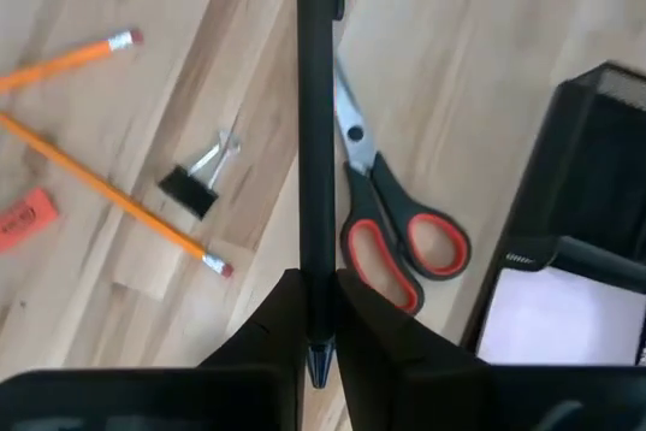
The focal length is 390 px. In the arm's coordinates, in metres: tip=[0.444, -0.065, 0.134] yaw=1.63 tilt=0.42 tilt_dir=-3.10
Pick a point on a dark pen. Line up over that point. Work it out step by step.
Dark pen: pixel (315, 181)
Where the gripper would land: (302, 261)
Offset right in the picture ≈ -0.003 m
Offset up in the picture ≈ 0.027 m
Picture right, in the arm's axes = (cos(yaw), sin(yaw)) = (cos(1.63), sin(1.63)) = (-0.059, 0.998)
Picture up, in the arm's axes = (-sin(yaw), cos(yaw)) = (-0.998, -0.059)
Move = offset right × picture right + offset up × picture up = -0.003 × (-0.059, 0.998) + 0.027 × (-0.998, -0.059) = (-0.027, -0.005) m
Target = tip + move = (0.444, -0.065) + (-0.027, -0.005) = (0.417, -0.070) m
Length of the move = √((-0.027)² + (-0.005)²) = 0.027 m
Lined up already (within 0.02 m)? 0.027 ≥ 0.02, so no
